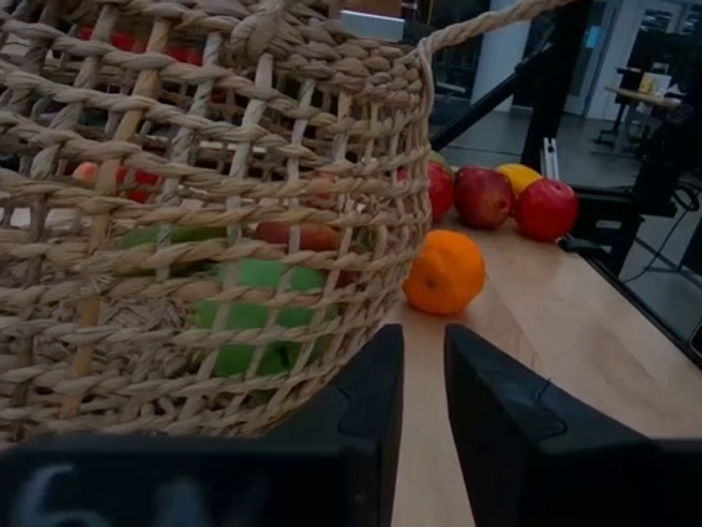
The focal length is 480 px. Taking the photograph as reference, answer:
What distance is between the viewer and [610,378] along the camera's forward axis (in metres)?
0.361

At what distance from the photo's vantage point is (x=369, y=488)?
0.144 ft

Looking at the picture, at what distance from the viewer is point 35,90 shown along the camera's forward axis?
107 millimetres

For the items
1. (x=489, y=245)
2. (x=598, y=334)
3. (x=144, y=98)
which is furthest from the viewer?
(x=489, y=245)

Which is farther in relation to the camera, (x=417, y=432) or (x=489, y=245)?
(x=489, y=245)

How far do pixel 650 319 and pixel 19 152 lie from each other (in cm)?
50.8

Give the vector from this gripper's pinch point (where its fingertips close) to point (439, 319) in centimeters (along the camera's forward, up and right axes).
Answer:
(30.9, -3.0, 6.0)

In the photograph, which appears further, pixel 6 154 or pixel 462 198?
pixel 462 198

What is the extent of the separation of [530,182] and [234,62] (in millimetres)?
610

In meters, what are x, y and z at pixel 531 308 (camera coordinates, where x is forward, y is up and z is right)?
(0.449, -0.044, 0.176)

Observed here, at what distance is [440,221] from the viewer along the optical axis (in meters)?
0.646

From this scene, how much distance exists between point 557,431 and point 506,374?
19mm

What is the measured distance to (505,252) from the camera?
0.564 meters

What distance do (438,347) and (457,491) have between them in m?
0.134

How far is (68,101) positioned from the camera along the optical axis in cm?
10.7

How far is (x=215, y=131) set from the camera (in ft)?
0.368

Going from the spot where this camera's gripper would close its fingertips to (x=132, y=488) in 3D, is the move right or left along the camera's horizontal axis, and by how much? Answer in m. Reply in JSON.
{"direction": "left", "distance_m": 0.035}

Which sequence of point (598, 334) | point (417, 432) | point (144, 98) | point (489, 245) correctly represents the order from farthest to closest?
point (489, 245) > point (598, 334) > point (417, 432) > point (144, 98)

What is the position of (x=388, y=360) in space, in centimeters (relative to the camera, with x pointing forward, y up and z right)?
(8.5, -1.7, 0.7)

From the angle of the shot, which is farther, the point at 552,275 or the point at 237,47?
the point at 552,275

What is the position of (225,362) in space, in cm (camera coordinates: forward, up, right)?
(12.1, -2.5, -3.1)

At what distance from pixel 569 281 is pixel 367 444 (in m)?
0.515

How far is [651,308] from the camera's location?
458mm

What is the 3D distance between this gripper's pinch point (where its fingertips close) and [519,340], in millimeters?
322

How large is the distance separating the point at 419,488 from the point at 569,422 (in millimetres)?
225

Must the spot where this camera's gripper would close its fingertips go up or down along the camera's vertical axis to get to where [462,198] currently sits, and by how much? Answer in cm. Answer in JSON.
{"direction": "up", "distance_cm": 10.8}

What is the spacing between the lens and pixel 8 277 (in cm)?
12.0
